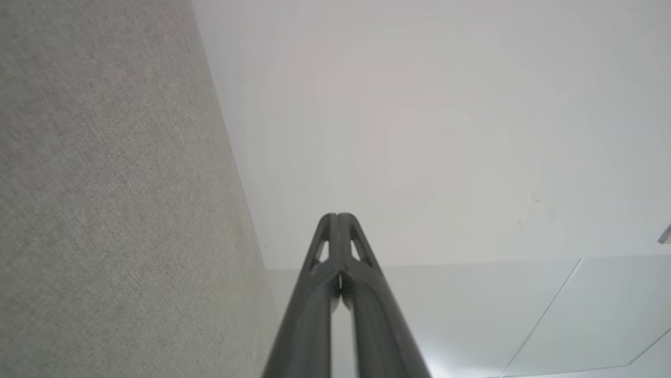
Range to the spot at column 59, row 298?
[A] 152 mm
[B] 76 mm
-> [A] 152 mm
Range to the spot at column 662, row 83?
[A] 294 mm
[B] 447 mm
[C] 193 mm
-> [B] 447 mm
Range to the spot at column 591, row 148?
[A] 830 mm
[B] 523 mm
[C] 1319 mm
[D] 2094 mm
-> [B] 523 mm
